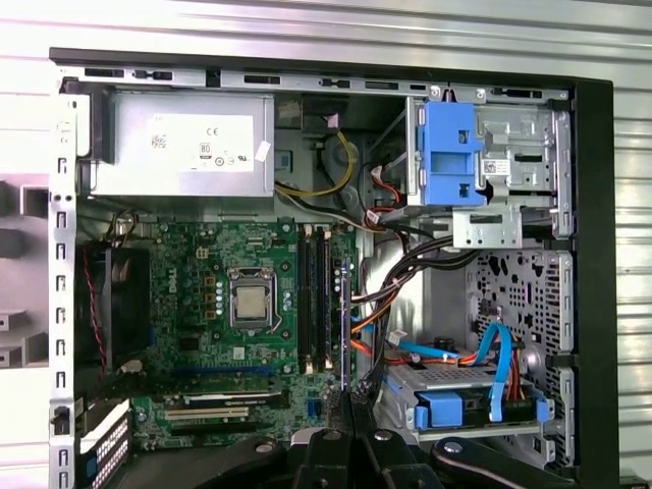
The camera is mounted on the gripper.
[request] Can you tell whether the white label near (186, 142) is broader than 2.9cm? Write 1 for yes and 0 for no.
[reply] 1
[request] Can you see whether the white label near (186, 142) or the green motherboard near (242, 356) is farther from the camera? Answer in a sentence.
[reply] Measured from the camera, the farther of the white label near (186, 142) and the green motherboard near (242, 356) is the green motherboard.
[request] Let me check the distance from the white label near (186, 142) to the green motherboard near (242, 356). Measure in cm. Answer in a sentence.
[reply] From the white label near (186, 142) to the green motherboard near (242, 356) it is 24.3cm.
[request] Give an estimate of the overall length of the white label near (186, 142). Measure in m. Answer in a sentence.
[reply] The real-world length of the white label near (186, 142) comes to approximately 0.077m.
